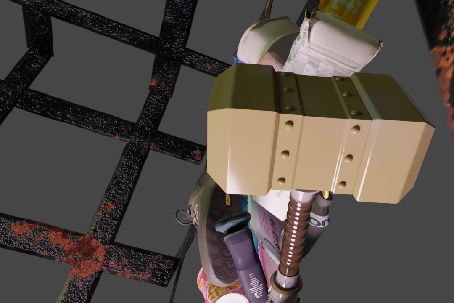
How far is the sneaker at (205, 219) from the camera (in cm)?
70.3
